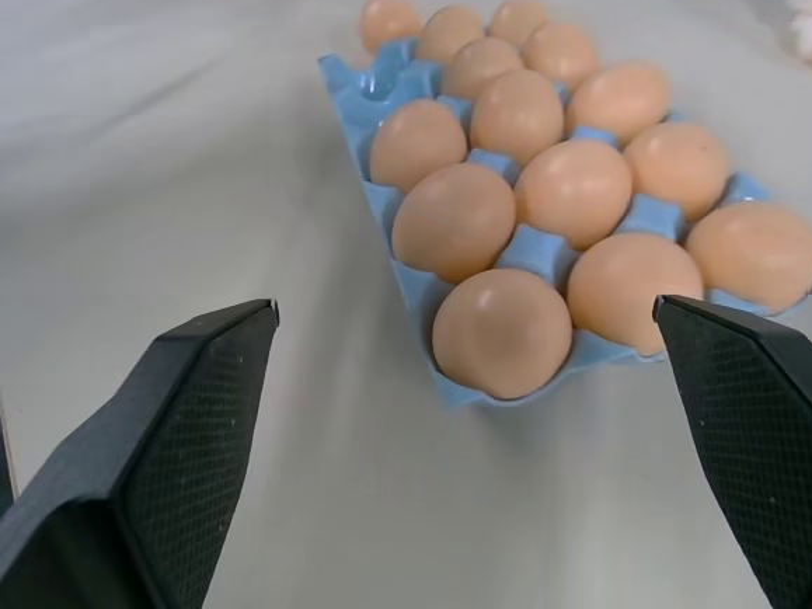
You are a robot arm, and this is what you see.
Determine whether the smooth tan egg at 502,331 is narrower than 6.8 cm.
yes
